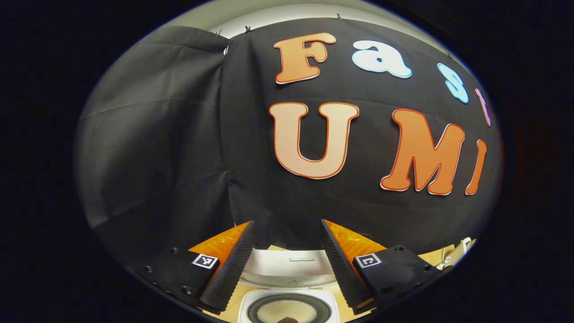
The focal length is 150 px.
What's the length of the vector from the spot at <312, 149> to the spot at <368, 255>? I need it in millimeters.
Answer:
458
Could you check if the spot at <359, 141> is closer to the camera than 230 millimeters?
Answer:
No
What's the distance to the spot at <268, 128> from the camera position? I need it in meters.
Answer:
0.597
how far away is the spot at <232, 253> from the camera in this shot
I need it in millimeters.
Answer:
79
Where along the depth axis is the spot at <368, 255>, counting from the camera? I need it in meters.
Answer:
0.062
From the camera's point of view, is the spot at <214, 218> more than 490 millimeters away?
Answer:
Yes
